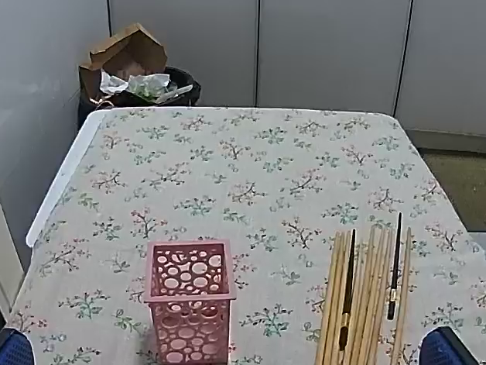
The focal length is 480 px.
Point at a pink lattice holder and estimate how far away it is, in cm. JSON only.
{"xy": [188, 274], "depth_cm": 45.9}
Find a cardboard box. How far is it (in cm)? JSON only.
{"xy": [132, 50], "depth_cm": 111.0}
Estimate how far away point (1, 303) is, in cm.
48.9
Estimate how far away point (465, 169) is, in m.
1.325
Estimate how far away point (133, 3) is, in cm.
116.7
